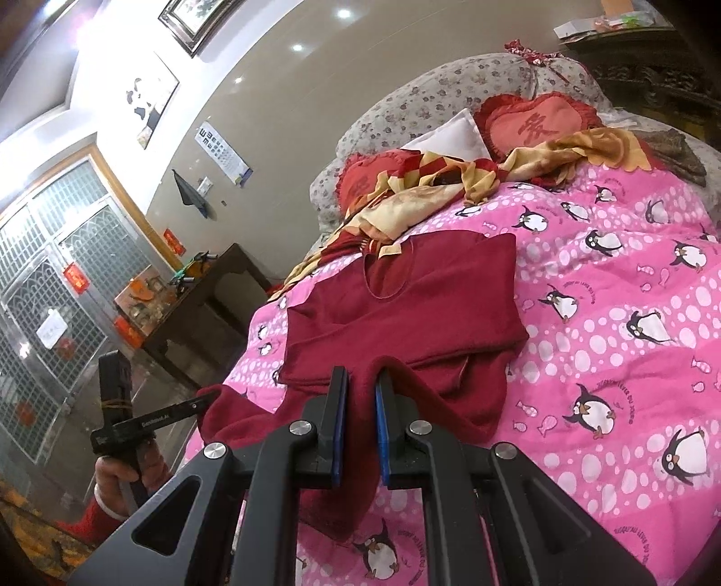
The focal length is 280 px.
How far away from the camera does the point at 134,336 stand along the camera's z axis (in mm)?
1679

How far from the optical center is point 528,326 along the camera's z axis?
0.827 ft

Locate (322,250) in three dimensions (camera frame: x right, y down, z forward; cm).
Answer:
(-9.1, -12.3, 64.2)

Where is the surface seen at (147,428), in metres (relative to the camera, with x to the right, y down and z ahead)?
(-0.214, 0.126, 0.195)

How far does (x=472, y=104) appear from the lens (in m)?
0.723

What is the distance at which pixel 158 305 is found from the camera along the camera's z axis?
1.775 meters

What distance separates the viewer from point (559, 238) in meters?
0.280

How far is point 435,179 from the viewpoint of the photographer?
506 millimetres

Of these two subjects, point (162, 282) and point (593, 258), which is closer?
point (593, 258)

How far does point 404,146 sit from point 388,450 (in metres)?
1.010

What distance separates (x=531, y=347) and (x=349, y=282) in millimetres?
330

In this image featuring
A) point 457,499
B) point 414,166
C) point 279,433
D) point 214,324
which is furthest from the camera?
point 214,324

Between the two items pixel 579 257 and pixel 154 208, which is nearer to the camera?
pixel 579 257

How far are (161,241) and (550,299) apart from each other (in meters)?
2.938

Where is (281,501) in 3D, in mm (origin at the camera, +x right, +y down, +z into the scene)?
(-18, 45, 49)

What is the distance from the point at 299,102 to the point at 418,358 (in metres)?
1.453

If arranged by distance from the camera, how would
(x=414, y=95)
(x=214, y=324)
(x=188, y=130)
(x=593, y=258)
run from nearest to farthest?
(x=593, y=258) < (x=414, y=95) < (x=188, y=130) < (x=214, y=324)

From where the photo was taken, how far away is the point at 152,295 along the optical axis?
1.762m

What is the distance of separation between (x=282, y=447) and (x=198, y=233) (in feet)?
7.901

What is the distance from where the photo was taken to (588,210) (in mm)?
318

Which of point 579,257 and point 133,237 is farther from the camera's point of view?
point 133,237

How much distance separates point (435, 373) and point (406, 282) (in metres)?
0.162

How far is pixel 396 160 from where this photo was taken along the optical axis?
0.774 metres
